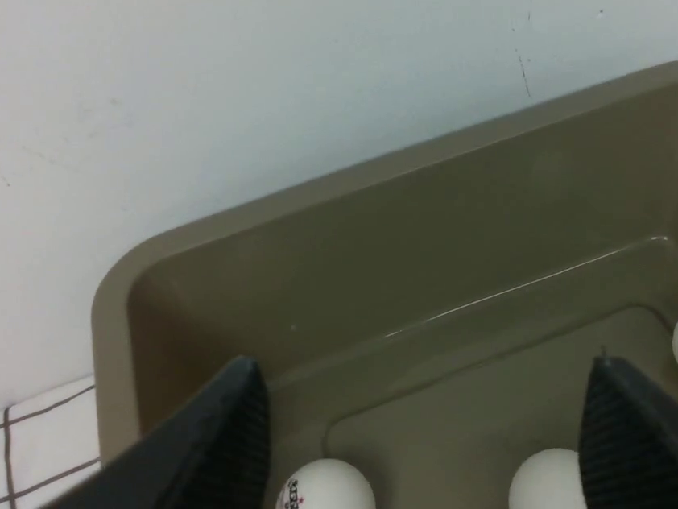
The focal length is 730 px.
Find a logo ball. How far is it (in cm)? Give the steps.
Position in the image: (327, 486)
Edges: (285, 483), (370, 483)
Span in the image = 370 − 285 = 85 px
Real span ≈ 3.4 cm
Depth = focal length × real span ÷ span in the image = 730 × 3.4 ÷ 85 = 29.2 cm
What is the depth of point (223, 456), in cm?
9.4
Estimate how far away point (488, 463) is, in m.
0.323
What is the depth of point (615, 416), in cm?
10.2
